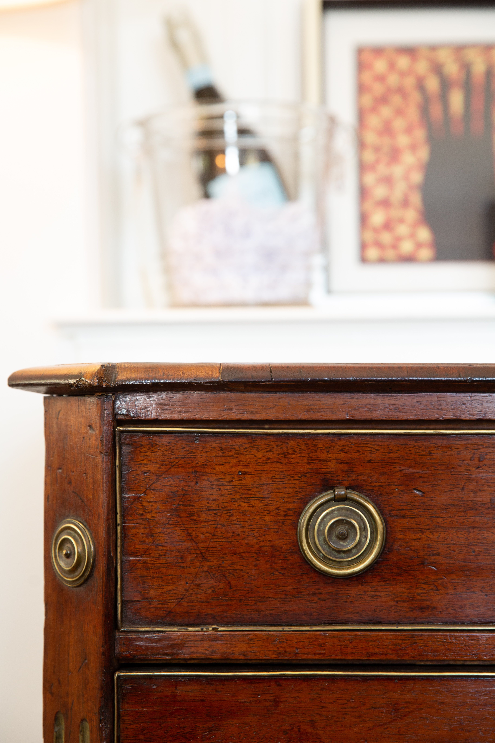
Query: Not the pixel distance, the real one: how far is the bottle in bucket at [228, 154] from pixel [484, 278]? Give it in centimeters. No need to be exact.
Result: 32 cm
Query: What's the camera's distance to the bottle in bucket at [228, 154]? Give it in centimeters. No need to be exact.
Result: 80 cm
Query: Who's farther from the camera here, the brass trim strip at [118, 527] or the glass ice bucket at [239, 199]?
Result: the glass ice bucket
